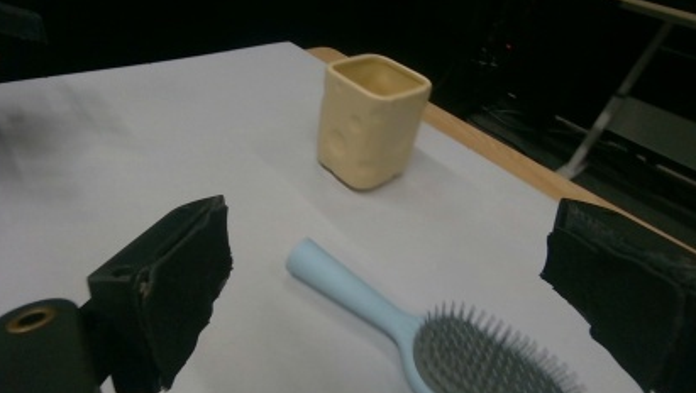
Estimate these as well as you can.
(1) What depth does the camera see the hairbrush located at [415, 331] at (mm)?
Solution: 257
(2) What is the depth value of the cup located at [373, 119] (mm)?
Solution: 328
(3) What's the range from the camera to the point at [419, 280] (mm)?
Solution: 314
